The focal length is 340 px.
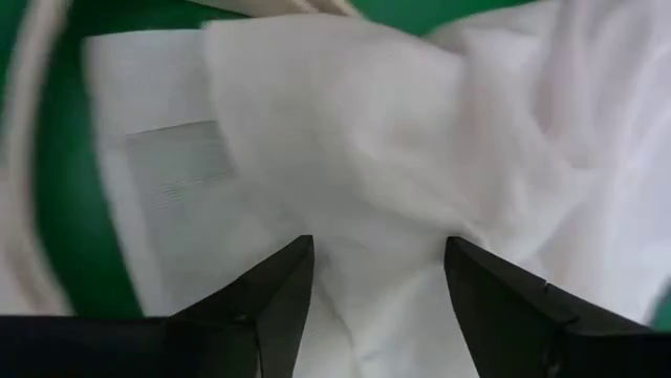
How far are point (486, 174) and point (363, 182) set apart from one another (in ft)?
0.157

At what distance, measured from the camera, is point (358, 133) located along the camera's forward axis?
105mm

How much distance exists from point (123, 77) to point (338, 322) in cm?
10.3

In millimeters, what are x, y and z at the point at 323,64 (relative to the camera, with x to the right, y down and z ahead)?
(-5, -40, 105)

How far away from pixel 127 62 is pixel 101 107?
16 mm

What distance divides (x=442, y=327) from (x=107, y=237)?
116mm

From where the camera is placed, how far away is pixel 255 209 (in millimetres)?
111

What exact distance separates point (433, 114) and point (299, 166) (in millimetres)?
50

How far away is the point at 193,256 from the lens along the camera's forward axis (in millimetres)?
109

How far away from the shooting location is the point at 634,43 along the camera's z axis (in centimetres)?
15.1

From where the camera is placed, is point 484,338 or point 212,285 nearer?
point 484,338

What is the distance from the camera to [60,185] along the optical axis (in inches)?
4.12

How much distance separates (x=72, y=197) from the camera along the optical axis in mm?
103

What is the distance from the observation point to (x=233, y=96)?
105 millimetres

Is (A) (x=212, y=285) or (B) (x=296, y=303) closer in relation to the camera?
(B) (x=296, y=303)

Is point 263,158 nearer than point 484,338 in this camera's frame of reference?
No

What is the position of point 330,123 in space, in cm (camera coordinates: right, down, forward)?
(-0.2, -2.1, 10.5)

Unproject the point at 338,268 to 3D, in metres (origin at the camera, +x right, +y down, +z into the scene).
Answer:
(0.000, 0.025, 0.112)

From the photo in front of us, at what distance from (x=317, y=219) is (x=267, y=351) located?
0.052 m

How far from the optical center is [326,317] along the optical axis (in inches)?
4.48

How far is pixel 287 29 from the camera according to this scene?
105 millimetres
